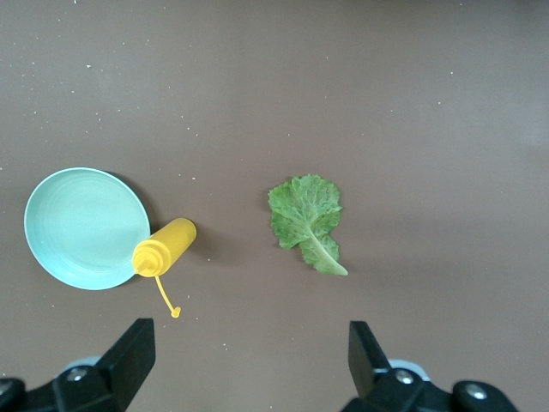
If the photo were rotated 180 degrees, would the lettuce near (305, 208) be to the right or left of the yellow squeeze bottle near (155, 255)?
Answer: Left.
Starting from the centre of the picture, which direction leads away from the yellow squeeze bottle near (155, 255), right or left?
Answer: Right.
